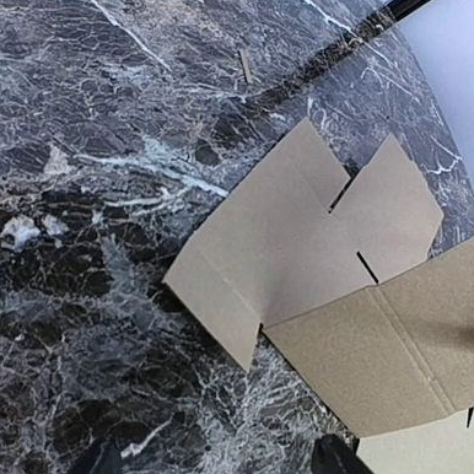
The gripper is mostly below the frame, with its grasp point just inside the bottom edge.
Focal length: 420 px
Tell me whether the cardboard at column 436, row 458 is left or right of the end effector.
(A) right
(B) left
A

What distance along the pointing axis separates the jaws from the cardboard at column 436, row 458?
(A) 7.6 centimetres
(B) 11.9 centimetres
B

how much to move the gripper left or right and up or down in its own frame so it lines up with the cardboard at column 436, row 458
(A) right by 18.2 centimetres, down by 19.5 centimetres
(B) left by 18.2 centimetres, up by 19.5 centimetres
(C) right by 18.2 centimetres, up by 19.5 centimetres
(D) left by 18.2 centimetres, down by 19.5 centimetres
A

